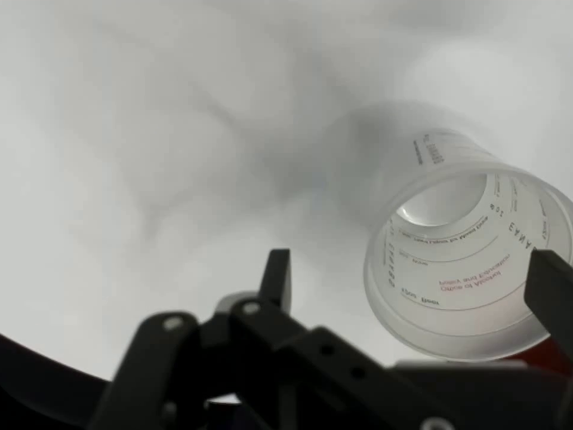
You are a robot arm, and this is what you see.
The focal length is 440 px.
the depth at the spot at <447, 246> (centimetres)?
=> about 26.9 centimetres
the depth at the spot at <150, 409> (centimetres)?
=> about 8.4 centimetres
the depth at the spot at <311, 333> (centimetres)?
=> about 9.7 centimetres
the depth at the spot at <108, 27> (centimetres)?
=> about 27.2 centimetres
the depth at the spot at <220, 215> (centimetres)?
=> about 31.3 centimetres
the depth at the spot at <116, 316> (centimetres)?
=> about 36.4 centimetres
